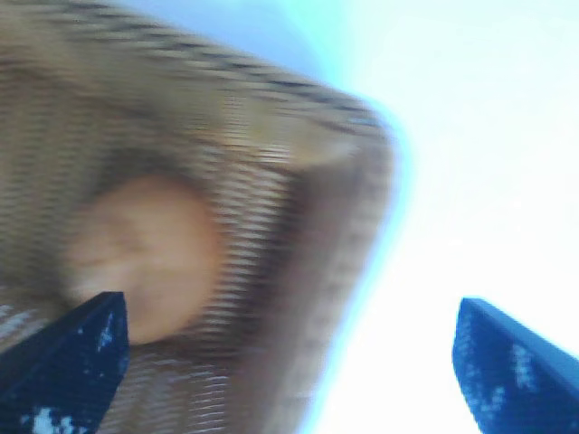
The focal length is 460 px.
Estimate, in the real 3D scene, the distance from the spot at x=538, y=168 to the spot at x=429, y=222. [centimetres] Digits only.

9.0

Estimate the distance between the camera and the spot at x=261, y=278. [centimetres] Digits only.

33.7

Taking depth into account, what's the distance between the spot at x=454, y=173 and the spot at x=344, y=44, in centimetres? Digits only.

12.5

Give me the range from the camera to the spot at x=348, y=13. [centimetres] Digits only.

34.2

